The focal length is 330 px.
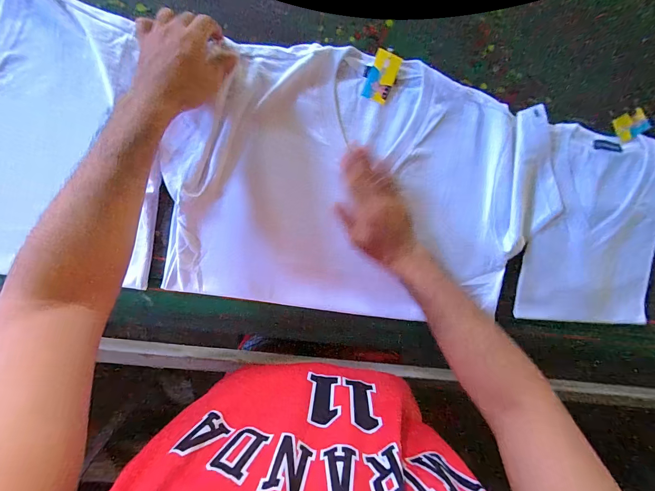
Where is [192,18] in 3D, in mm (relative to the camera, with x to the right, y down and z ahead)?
(-166, -279, 403)

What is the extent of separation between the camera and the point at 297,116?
474 millimetres

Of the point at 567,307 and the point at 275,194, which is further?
the point at 567,307

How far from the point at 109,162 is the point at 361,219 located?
0.309 metres

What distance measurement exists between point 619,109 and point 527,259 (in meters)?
0.273

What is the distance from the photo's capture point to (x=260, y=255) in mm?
496

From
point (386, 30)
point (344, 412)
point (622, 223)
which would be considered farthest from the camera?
point (622, 223)

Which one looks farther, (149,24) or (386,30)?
(386,30)

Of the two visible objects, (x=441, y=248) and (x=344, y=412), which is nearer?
(x=344, y=412)

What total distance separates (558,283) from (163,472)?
1.982 ft

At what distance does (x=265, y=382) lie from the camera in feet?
1.305

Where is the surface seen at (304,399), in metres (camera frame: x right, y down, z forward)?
(-0.025, 0.170, 0.363)

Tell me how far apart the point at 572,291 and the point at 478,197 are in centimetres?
23.3

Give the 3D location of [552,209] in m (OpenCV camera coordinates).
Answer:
(0.356, -0.057, 0.519)

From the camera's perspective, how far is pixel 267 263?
0.498m

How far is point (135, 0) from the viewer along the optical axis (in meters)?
0.437

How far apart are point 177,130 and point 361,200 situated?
269mm

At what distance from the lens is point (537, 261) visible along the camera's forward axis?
0.540 m

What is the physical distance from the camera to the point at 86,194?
1.052 feet

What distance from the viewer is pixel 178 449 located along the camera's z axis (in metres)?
0.250

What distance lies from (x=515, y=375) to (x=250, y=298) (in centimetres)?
36.1

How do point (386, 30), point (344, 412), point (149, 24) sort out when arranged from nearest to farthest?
point (344, 412), point (149, 24), point (386, 30)

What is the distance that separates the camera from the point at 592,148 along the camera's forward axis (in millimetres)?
516
